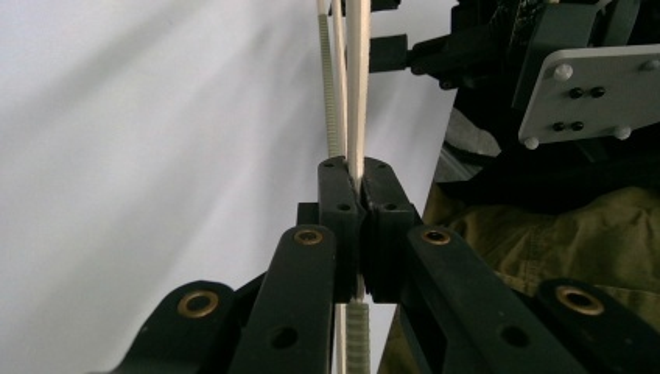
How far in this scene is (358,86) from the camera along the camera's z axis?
0.293 feet

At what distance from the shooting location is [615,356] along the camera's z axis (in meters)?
0.05

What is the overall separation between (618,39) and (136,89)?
0.23 metres

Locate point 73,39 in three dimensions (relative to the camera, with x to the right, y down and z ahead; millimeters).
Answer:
(-140, -81, 183)

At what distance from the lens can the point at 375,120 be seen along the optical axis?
0.30m

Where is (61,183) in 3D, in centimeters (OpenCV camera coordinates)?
(-12.7, -0.2, 15.9)

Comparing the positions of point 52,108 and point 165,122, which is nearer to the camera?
point 52,108

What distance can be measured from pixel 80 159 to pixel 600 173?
42.1 centimetres

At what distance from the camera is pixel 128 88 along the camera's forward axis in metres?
0.19

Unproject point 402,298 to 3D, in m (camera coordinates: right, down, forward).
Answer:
(0.018, 0.028, 0.084)

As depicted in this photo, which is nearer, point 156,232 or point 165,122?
point 156,232

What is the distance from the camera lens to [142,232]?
170 millimetres

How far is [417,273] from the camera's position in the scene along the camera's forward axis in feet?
0.23

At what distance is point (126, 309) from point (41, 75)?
12.5 centimetres

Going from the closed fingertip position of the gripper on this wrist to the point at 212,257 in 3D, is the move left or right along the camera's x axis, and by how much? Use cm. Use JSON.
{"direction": "left", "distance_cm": 6.9}

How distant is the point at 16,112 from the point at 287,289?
0.18 metres

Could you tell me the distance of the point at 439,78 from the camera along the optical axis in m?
0.22

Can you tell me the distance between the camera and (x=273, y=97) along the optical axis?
0.798 feet

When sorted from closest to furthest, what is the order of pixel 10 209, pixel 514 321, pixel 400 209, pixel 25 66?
pixel 514 321 < pixel 400 209 < pixel 10 209 < pixel 25 66

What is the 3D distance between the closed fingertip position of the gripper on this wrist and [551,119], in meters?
0.11

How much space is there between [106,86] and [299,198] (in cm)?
12.8

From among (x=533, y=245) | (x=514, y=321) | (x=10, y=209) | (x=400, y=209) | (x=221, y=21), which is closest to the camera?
(x=514, y=321)

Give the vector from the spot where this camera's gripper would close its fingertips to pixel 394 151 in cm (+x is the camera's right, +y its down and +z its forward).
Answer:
(5.1, -2.6, 18.8)

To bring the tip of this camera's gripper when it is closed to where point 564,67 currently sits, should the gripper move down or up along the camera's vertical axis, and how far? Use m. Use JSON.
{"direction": "up", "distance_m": 0.043}

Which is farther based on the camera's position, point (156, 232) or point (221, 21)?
point (221, 21)

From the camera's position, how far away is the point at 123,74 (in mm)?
191
